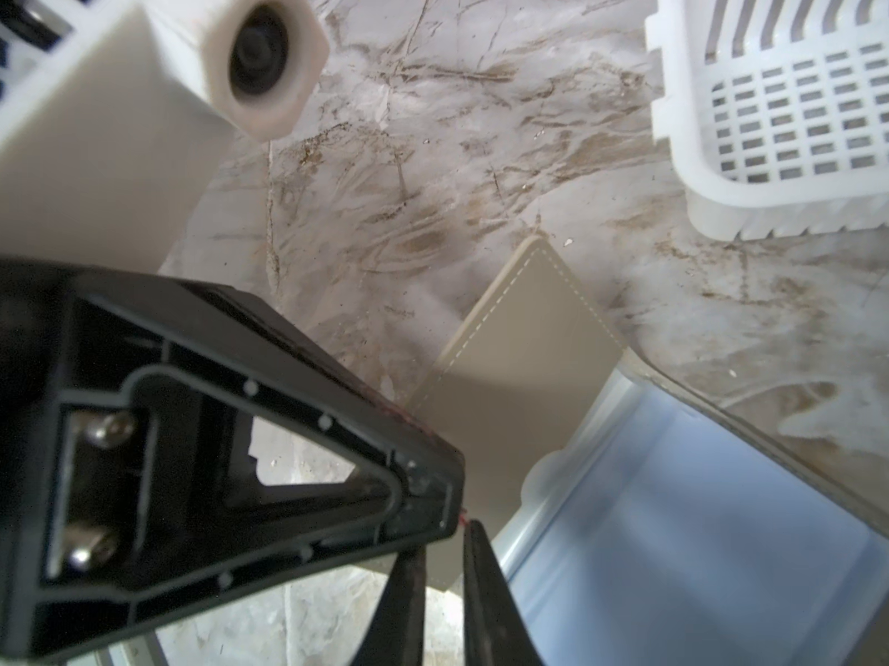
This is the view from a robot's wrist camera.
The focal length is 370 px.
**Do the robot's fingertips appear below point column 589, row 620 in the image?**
no

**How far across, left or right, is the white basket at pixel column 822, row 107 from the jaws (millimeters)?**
right: 138

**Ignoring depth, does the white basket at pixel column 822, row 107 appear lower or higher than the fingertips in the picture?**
higher

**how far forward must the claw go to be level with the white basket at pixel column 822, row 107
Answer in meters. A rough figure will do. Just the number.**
0.10

